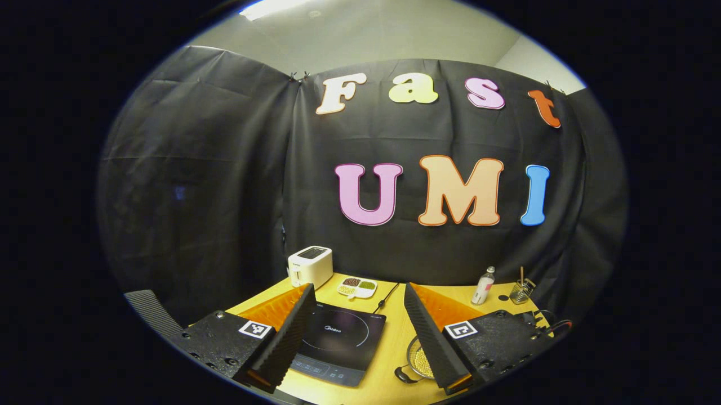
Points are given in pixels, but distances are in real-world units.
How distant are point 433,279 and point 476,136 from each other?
0.710 meters

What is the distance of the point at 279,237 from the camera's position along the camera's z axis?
3.140ft

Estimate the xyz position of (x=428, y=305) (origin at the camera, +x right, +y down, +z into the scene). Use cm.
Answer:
(4.8, 8.1, 10.2)

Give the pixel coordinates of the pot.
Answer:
(419,363)

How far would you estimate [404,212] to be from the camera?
2.295ft

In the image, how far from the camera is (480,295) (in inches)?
18.84

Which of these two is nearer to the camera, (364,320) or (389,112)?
(364,320)

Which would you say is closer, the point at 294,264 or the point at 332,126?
the point at 294,264

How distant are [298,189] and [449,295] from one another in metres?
0.924

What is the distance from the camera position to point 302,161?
890 mm

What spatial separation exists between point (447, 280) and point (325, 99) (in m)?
1.183

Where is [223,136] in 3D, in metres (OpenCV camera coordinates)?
(-0.614, -0.348, 0.576)

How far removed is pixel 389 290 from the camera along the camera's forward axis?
2.259 feet

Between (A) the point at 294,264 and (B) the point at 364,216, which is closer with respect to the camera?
(A) the point at 294,264

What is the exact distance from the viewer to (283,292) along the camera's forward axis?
2.007ft

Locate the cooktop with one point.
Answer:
(341,346)

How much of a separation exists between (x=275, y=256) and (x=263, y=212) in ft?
1.022

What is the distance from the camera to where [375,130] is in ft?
2.314

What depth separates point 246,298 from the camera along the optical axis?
0.724 metres
